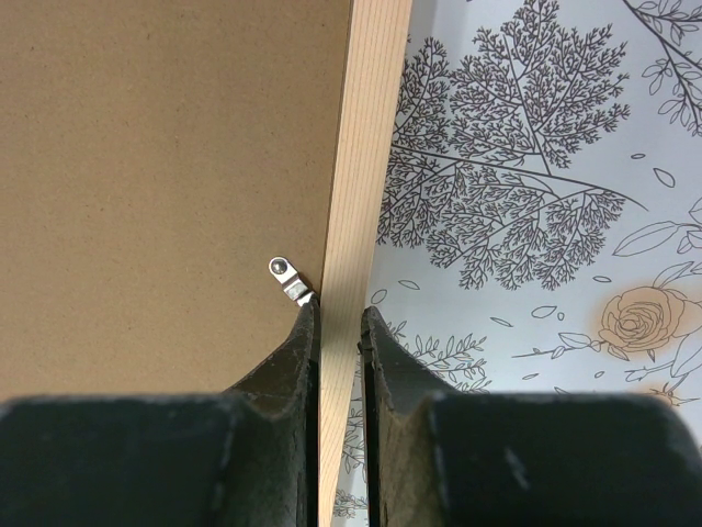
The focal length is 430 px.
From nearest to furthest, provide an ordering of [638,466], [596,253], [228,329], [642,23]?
[638,466], [642,23], [596,253], [228,329]

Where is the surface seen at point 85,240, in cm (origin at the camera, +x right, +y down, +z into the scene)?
(-9.8, -0.9, 15.8)

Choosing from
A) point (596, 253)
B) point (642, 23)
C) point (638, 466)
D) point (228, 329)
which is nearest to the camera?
point (638, 466)

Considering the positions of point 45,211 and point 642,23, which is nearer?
point 642,23

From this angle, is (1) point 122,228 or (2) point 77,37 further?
(1) point 122,228

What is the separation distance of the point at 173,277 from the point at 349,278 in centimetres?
6.9

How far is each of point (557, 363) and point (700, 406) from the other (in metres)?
0.06

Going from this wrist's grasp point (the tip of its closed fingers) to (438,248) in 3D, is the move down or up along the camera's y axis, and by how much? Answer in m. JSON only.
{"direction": "up", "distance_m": 0.023}

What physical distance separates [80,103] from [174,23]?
0.04 metres

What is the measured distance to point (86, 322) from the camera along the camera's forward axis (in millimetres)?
172

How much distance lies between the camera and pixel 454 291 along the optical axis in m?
0.16

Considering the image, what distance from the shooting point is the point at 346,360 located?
0.504 ft

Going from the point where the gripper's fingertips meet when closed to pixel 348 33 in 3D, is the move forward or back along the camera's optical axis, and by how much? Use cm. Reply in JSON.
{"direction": "back", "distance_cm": 2.7}

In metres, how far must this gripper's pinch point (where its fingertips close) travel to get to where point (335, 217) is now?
0.04

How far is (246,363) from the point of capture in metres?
0.18

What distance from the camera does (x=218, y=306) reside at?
16.5 cm

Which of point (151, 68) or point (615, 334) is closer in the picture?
point (151, 68)

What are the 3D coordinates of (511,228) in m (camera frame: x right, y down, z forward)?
(0.055, -0.012, 0.145)

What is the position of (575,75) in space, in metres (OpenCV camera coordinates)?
(0.067, -0.057, 0.127)

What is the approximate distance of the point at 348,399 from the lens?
163mm

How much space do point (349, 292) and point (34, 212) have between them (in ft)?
0.39

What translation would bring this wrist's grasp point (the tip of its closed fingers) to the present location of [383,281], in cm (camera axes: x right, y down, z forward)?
(1.5, -1.2, 0.8)

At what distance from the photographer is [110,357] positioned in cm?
17.8

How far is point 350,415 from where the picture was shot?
18.2 cm

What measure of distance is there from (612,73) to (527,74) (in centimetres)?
2.4

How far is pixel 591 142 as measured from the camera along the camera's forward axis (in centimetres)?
13.3

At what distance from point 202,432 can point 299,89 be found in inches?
4.72
